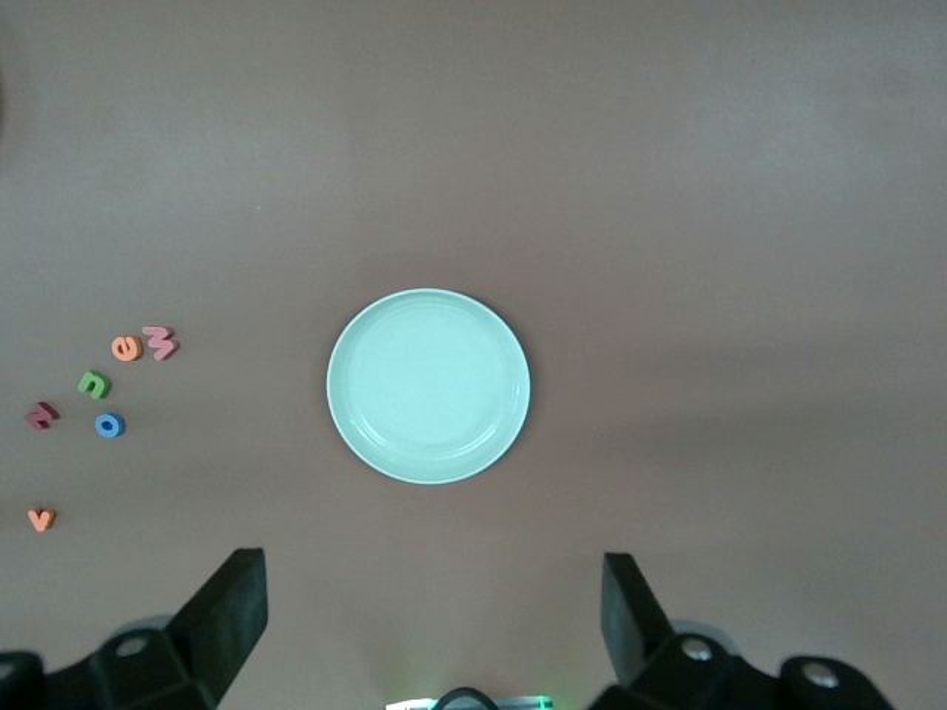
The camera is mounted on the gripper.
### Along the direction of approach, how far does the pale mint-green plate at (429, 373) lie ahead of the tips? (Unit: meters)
About 0.417 m, forward only.

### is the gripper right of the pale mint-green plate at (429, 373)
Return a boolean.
true

